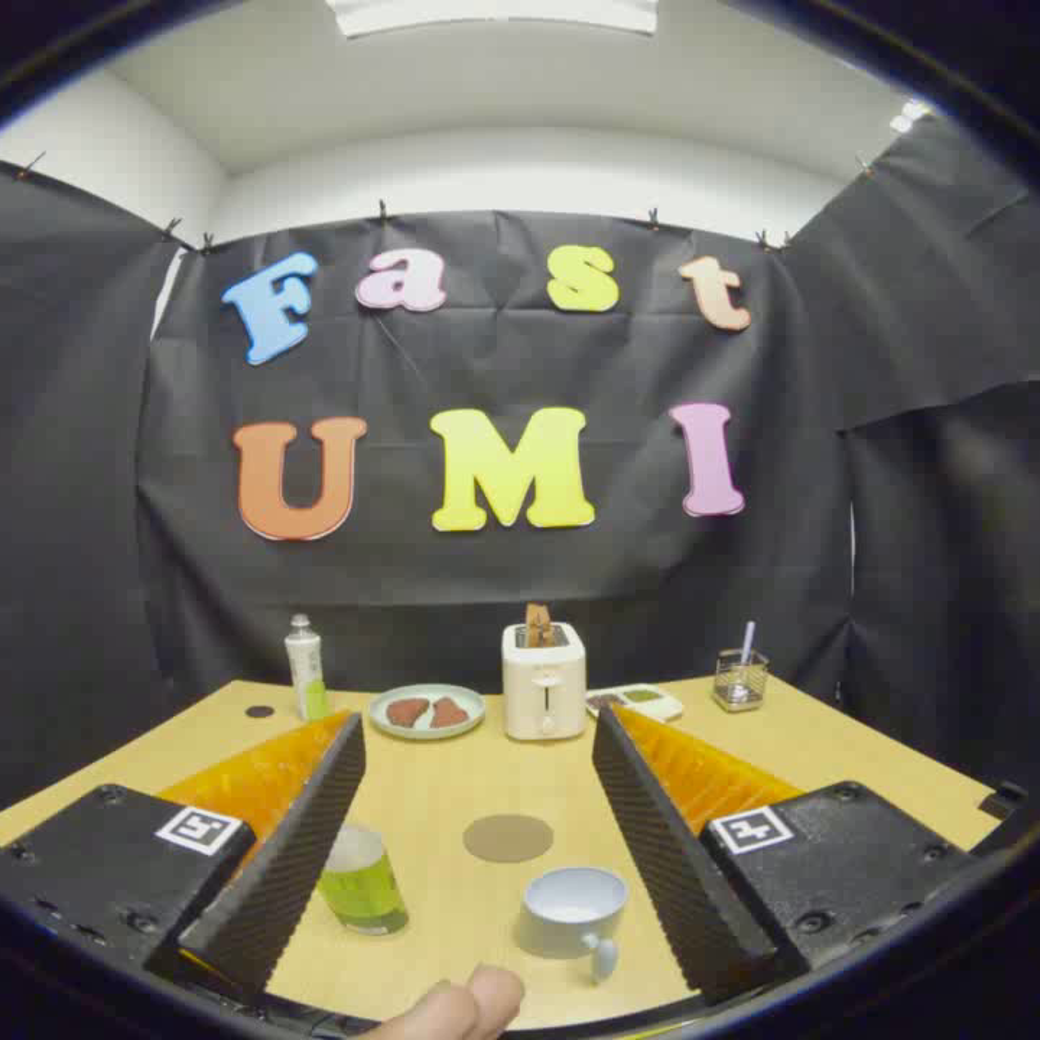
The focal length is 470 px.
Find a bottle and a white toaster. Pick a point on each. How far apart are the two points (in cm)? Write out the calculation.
Bottle: pixel (304, 640), depth ~ 70.3 cm
White toaster: pixel (548, 673), depth ~ 64.0 cm
Gap across the image ~ 38.9 cm
Depth gap = 70.3 - 64.0 = 6.3 cm
Total distance = sqrt(gap across the image**2 + depth gap**2) = sqrt(38.9**2 + 6.3**2) = 39.4 cm
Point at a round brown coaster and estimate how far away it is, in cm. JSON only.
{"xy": [509, 839], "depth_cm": 39.0}
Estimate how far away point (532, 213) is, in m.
1.05
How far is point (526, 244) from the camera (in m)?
1.04
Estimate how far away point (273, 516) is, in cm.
94.4
